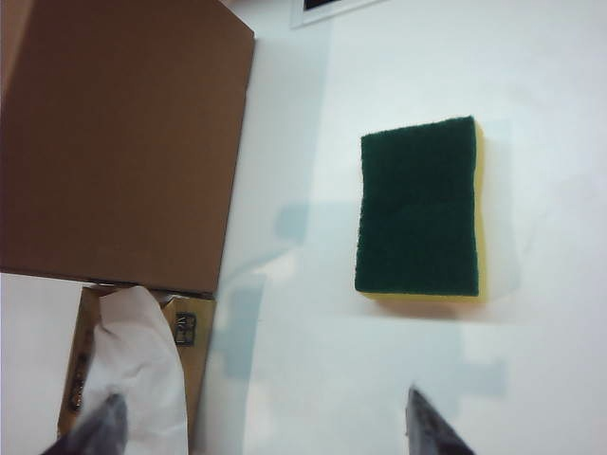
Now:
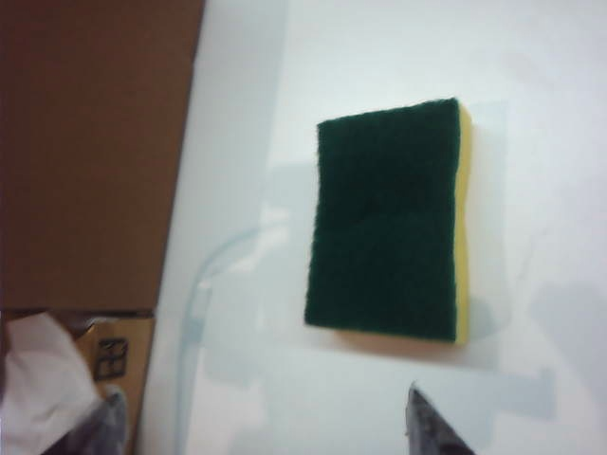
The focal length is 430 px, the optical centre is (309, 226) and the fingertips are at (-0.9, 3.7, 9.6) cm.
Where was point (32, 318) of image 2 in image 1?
[127, 290]
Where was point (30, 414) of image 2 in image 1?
[121, 371]
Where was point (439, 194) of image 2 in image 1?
[461, 187]
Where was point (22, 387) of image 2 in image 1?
[111, 350]
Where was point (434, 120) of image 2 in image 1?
[456, 132]
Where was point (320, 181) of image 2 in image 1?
[363, 181]
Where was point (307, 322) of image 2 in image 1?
[356, 289]
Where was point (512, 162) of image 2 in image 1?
[516, 165]
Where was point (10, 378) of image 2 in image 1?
[98, 345]
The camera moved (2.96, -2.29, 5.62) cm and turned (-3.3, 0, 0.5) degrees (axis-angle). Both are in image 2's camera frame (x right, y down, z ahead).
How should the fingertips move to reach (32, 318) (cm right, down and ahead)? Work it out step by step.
In image 1: (127, 290)
Lens distortion: small
Without the rotation = (127, 290) rotated by (3.3, 0, -0.5) degrees = (129, 266)
Parallax in x = 129 − 32 = 97 px
Pixels from centre = 129 − 309 = -180 px
Depth = (focal length × move right − pixels from centre × move ahead) ÷ parallax = (430 × 2.96 − (-180) × 5.62) ÷ 97 = (1272.8 − (-1011.6)) ÷ 97 = 2284.4 ÷ 97 = 23.6 cm
Right of the camera = (x − centre x) × depth ÷ focal length = (32 − 309) × 23.6 ÷ 430 = -15.2 cm
Down from the camera = (y − centre y) × depth ÷ focal length = (318 − 226) × 23.6 ÷ 430 = 5.0 cm
From the fingertips = (right, down, depth) − fingertips = (-15.2, 5.0, 23.6) − (-0.9, 3.7, 9.6) = (-14.3, 1.3, 14.0) cm
Would closing now pinch that exact spot? no
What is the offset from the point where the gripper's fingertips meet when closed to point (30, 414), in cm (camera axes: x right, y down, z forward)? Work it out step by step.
In image 1: (121, 371)
Lens distortion: small
Without the rotation = (121, 371) rotated by (3.3, 0, -0.5) degrees = (125, 346)
Parallax in x = 125 − 30 = 95 px
Pixels from centre = 125 − 309 = -184 px
Depth = (focal length × move right − pixels from centre × move ahead) ÷ parallax = (430 × 2.96 − (-184) × 5.62) ÷ 95 = (1272.8 − (-1034.08)) ÷ 95 = 2306.88 ÷ 95 = 24.3 cm
Right of the camera = (x − centre x) × depth ÷ focal length = (30 − 309) × 24.3 ÷ 430 = -15.8 cm
Down from the camera = (y − centre y) × depth ÷ focal length = (414 − 226) × 24.3 ÷ 430 = 10.6 cm
From the fingertips = (right, down, depth) − fingertips = (-15.8, 10.6, 24.3) − (-0.9, 3.7, 9.6) = (-14.9, 6.9, 14.7) cm
Would closing now pinch that exact spot? no
